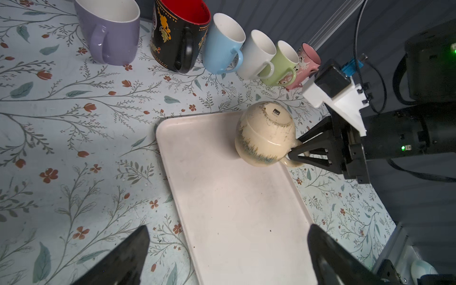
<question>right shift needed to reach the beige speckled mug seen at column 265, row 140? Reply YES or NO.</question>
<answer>YES</answer>
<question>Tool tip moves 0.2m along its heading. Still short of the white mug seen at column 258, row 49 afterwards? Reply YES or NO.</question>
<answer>YES</answer>
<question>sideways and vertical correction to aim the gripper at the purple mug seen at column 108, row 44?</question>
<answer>left by 0.196m; up by 0.105m</answer>
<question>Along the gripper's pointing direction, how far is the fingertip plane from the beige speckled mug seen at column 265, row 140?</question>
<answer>~0.158m</answer>
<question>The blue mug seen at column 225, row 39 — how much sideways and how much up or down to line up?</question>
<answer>left by 0.004m; up by 0.118m</answer>
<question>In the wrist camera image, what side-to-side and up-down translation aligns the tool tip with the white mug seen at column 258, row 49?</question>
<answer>right by 0.077m; up by 0.100m</answer>
